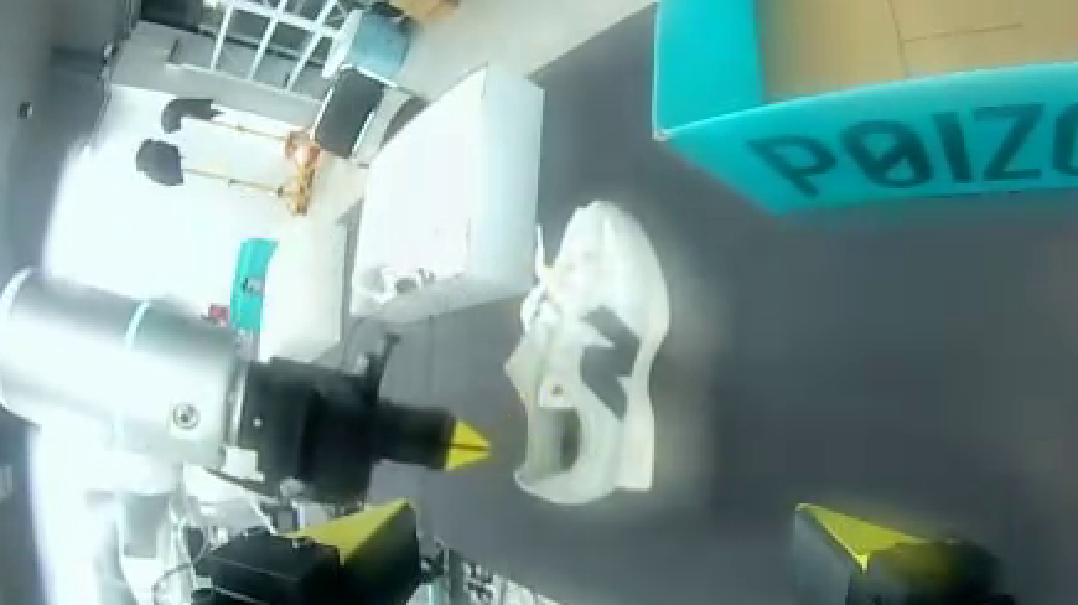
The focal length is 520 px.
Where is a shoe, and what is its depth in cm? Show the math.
Position in the image: (595, 311)
Edges: (571, 504), (601, 201)
Span in pixels = sqrt((601 - 571)^2 + (504 - 201)^2) = 304 px
Real span ≈ 28.2 cm
Depth = focal length * real span / span in pixels = 520 * 28.2 / 304 = 48.2 cm
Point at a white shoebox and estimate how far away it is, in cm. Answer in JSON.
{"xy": [447, 224], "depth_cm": 60.4}
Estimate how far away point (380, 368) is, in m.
0.351
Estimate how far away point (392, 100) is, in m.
1.599
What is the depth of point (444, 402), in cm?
74.6
